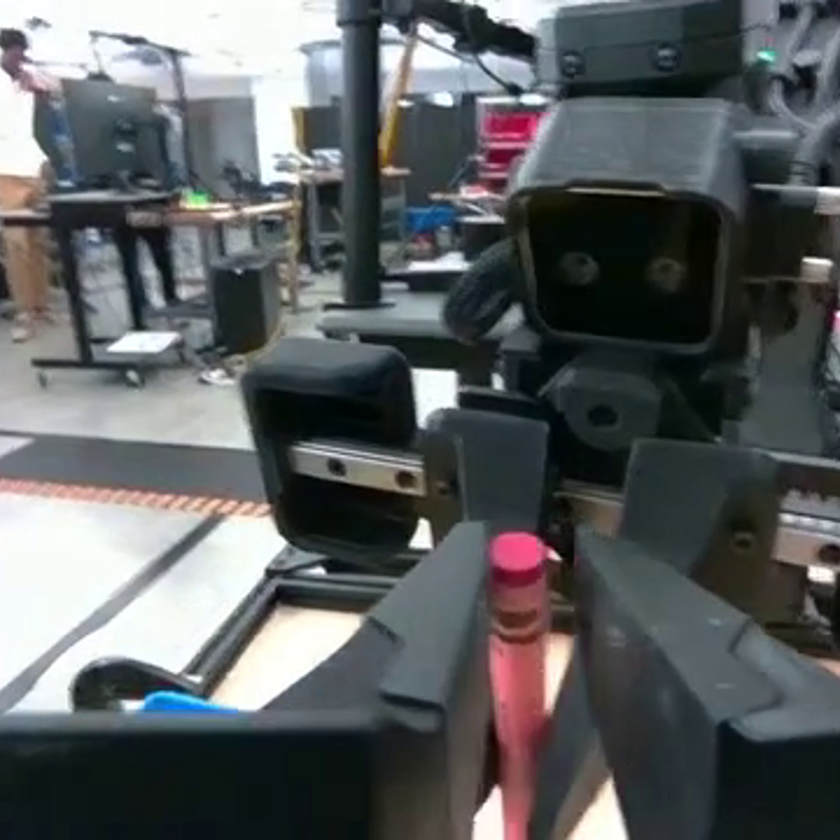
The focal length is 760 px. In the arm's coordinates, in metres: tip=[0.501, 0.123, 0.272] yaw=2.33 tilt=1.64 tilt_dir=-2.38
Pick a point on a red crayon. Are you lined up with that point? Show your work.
Red crayon: pixel (516, 551)
Spot straight below the gripper: (537, 745)
Gap right in the image: about -0.003 m
Gap up in the image: about -0.008 m (measured in the arm's xy plane; from this camera angle, the point appears above the landing spot)
Image right, in the arm's axes = (cos(yaw), sin(yaw)) = (cos(2.33), sin(2.33)) = (-0.688, 0.725)
Image up, in the arm's axes = (-sin(yaw), cos(yaw)) = (-0.725, -0.688)
Move = gap right * image right + gap up * image up = -0.003 * (-0.688, 0.725) + (-0.008) * (-0.725, -0.688) = (0.008, 0.003) m
Target = tip + move = (0.501, 0.123) + (0.008, 0.003) = (0.509, 0.126) m
Length of the move = sqrt(0.008^2 + 0.003^2) = 0.009 m
Lined up (within 0.02 m)? 0.009 < 0.02, so yes
